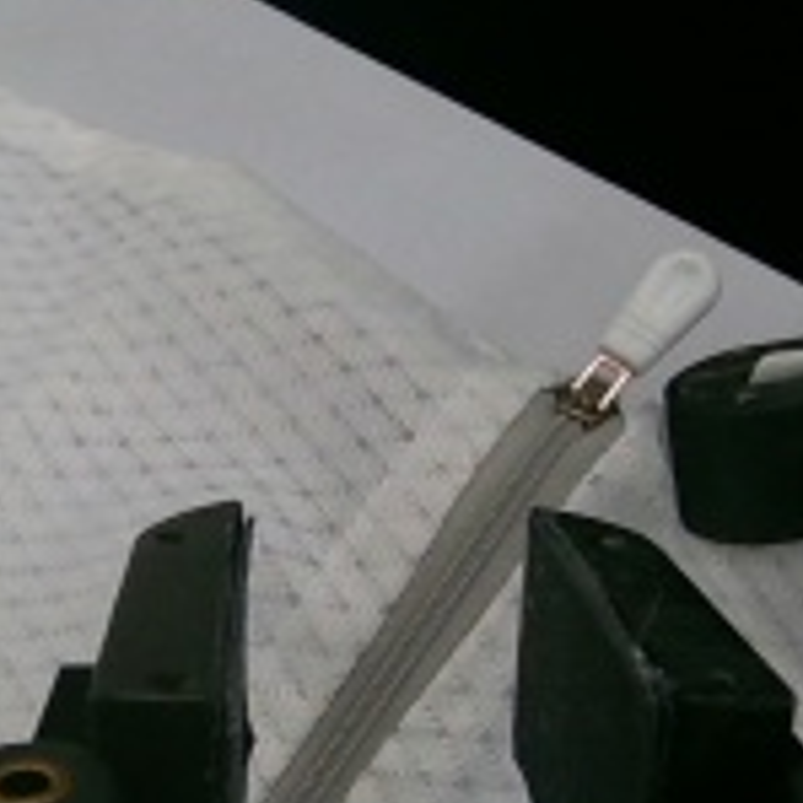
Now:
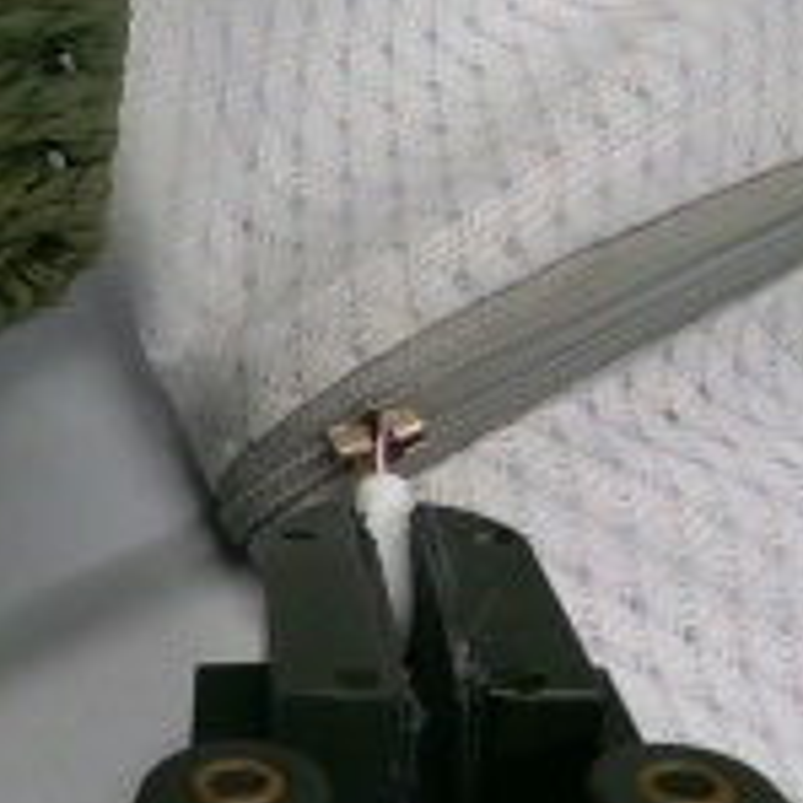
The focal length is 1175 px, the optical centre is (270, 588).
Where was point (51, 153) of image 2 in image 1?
out of view
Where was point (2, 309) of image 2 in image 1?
out of view
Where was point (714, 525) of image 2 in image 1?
out of view
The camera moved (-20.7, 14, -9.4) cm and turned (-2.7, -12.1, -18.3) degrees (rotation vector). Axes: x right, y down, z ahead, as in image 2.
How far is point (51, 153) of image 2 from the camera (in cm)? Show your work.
Same point in image 1: out of view, so can't triangulate
Estimated depth ≈ 11.0 cm
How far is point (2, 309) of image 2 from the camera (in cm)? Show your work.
Same point in image 1: out of view, so can't triangulate
Estimated depth ≈ 12.3 cm
